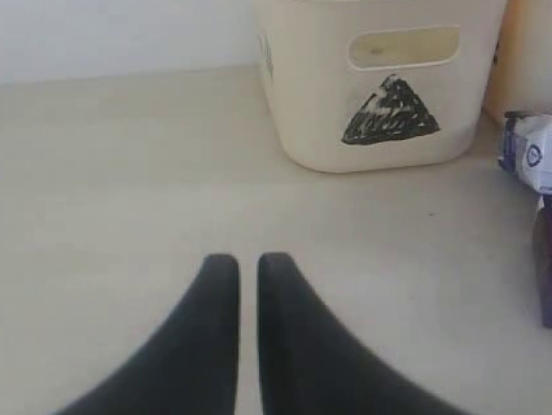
sensor-to-point at (297,191) distance: 19 inches.
distance from camera to the point at (290,332): 3 inches.
sensor-to-point at (454,81) distance: 18 inches.
the point at (537,241) distance from lens: 16 inches.
closer to viewer the point at (78,0) vs the point at (410,403): The point at (410,403).
